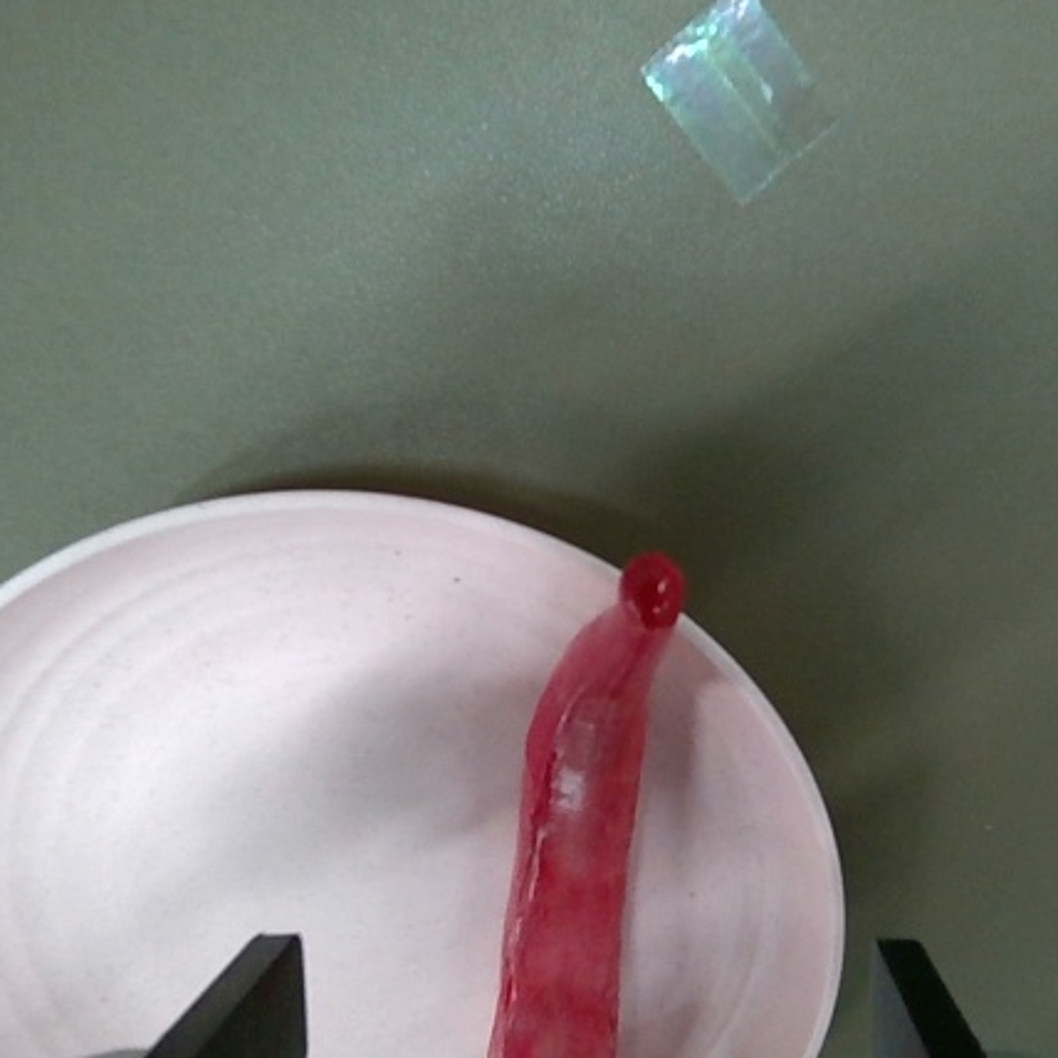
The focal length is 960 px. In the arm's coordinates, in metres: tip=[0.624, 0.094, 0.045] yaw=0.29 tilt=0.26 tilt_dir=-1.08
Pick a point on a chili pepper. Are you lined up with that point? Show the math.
Chili pepper: at (572, 908)
Going straight down, the gripper lands at: (593, 868)
Gap right in the picture ~ -0.004 m
Gap up in the picture ~ -0.009 m
Picture right, in the arm's axes = (cos(yaw), sin(yaw)) = (cos(0.29), sin(0.29)) = (0.958, 0.286)
Picture up, in the arm's axes = (-sin(yaw), cos(yaw)) = (-0.286, 0.958)
Move = gap right * picture right + gap up * picture up = -0.004 * (0.958, 0.286) + (-0.009) * (-0.286, 0.958) = (-0.001, -0.010) m
New position = tip + move = (0.624, 0.094) + (-0.001, -0.010) = (0.623, 0.084) m
Length of the move = sqrt((-0.001)**2 + (-0.010)**2) = 0.010 m
Lined up (within 0.02 m)? 0.010 < 0.02, so yes
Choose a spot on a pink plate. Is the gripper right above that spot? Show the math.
Pink plate: at (176, 784)
Going straight down, the gripper lands at: (593, 868)
Gap right in the picture ~ -0.086 m
Gap up in the picture ~ 0.012 m
Picture right, in the arm's axes = (cos(yaw), sin(yaw)) = (cos(0.29), sin(0.29)) = (0.958, 0.286)
Picture up, in the arm's axes = (-sin(yaw), cos(yaw)) = (-0.286, 0.958)
Move = gap right * picture right + gap up * picture up = -0.086 * (0.958, 0.286) + 0.012 * (-0.286, 0.958) = (-0.086, -0.013) m
New position = tip + move = (0.624, 0.094) + (-0.086, -0.013) = (0.538, 0.081) m
Length of the move = sqrt((-0.086)**2 + (-0.013)**2) = 0.087 m
Lined up (within 0.02 m)? 0.087 >= 0.02, so no
